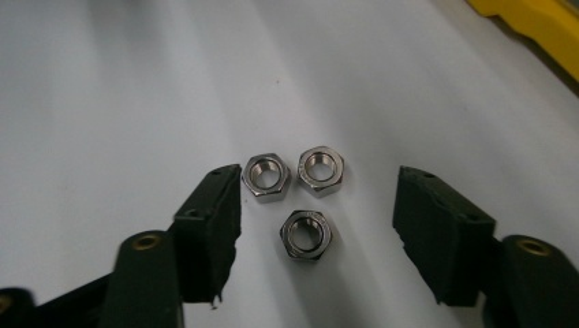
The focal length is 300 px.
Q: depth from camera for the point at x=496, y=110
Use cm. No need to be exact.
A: 16
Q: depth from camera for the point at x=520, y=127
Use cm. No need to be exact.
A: 15
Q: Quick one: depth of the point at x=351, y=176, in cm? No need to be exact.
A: 15
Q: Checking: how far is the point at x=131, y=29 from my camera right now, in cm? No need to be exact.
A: 20
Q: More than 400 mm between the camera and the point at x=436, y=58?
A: Nope.
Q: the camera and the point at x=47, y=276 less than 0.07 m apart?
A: Nope.
